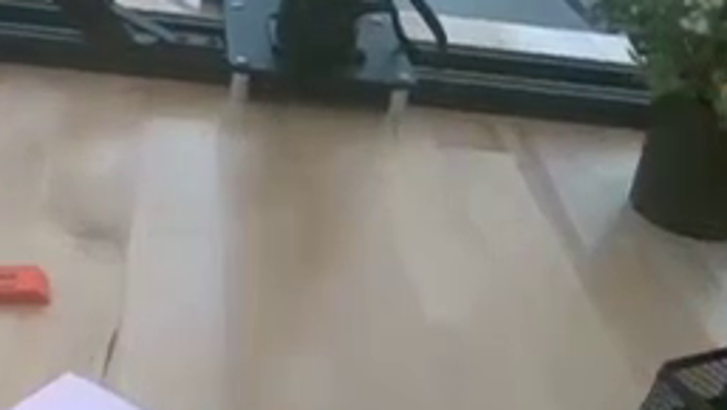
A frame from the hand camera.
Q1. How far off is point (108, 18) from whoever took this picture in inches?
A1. Close to 23.6 inches.

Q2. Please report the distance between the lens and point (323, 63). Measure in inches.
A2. Estimated at 24.5 inches.

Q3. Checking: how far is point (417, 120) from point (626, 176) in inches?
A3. Straight line: 5.4 inches.

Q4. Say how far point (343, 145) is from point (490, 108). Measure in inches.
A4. Just about 5.3 inches.

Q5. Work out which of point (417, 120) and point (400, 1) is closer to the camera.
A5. Point (417, 120), by the look of it.

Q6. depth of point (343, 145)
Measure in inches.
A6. Point (343, 145) sits about 23.0 inches away.

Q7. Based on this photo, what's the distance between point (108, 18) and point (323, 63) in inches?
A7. Looks like 5.7 inches.

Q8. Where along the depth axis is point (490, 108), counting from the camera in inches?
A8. It's 26.4 inches away.

